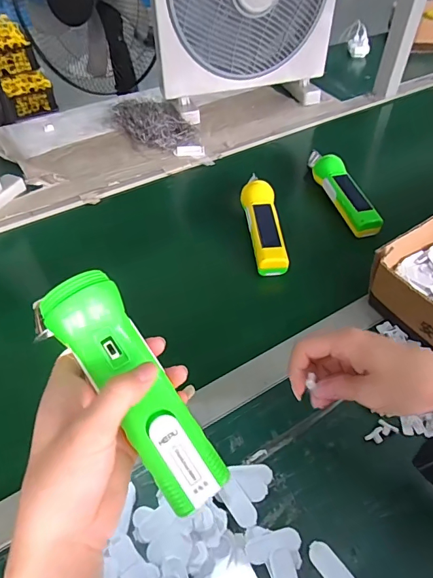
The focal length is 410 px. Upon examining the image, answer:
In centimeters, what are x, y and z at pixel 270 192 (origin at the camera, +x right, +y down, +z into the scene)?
(8.5, -15.2, 65.1)

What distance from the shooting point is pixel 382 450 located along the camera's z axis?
1.380 ft

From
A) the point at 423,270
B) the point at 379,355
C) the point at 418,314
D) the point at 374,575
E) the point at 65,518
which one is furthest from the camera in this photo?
the point at 423,270

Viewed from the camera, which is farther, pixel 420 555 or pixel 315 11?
pixel 315 11

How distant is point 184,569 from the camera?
0.340 meters

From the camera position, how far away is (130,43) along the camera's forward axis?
105.7cm

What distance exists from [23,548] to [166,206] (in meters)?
1.022

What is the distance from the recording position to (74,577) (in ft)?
0.703

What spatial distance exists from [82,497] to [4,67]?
2.732 meters

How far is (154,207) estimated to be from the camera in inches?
46.70

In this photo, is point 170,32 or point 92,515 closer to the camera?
point 92,515

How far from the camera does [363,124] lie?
40.04 inches

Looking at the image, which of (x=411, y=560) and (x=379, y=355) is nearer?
(x=379, y=355)

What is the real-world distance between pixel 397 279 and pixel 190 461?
1.086 feet

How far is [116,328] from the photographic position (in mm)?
272

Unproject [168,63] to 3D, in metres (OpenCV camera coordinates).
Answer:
(-0.094, -0.441, 0.811)

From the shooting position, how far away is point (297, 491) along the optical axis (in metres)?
0.394

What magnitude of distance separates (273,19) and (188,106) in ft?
0.751

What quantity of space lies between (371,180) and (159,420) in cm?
103.7

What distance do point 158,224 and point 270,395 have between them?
2.762 feet

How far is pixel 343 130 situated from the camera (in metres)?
1.038

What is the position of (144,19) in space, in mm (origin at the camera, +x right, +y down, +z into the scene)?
(-170, -636, 980)

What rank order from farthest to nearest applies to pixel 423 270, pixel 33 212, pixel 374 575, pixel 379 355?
pixel 33 212 > pixel 423 270 > pixel 374 575 > pixel 379 355
